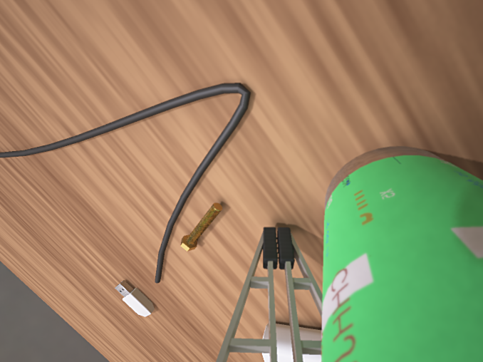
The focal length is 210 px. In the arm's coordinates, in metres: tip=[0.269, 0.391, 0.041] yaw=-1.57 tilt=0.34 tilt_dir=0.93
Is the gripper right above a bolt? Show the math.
Bolt: at (200, 228)
Where the gripper would land: (278, 226)
Gap right in the image ≈ -0.044 m
Gap up in the image ≈ -0.007 m
Image right, in the arm's axes = (cos(yaw), sin(yaw)) = (cos(-1.57), sin(-1.57)) = (0.001, -1.000)
Image up, in the arm's axes = (-sin(yaw), cos(yaw)) = (1.000, 0.001)
Move = gap right × image right + gap up × image up = -0.044 × (0.001, -1.000) + (-0.007) × (1.000, 0.001) = (-0.007, 0.044) m
Goal = tip + move = (0.269, 0.391) + (-0.007, 0.044) = (0.262, 0.435) m
Distance to move = √((-0.007)² + 0.044²) = 0.045 m
Lined up (within 0.02 m)? 0.045 ≥ 0.02, so no
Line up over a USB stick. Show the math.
USB stick: at (135, 299)
Where the gripper would land: (278, 226)
Gap right in the image ≈ -0.117 m
Gap up in the image ≈ -0.097 m
Image right, in the arm's axes = (cos(yaw), sin(yaw)) = (cos(-1.57), sin(-1.57)) = (0.001, -1.000)
Image up, in the arm's axes = (-sin(yaw), cos(yaw)) = (1.000, 0.001)
Move = gap right × image right + gap up × image up = -0.117 × (0.001, -1.000) + (-0.097) × (1.000, 0.001) = (-0.097, 0.117) m
Goal = tip + move = (0.269, 0.391) + (-0.097, 0.117) = (0.172, 0.508) m
Distance to move = √((-0.097)² + 0.117²) = 0.152 m
Already lined up (within 0.02 m)? 0.152 ≥ 0.02, so no
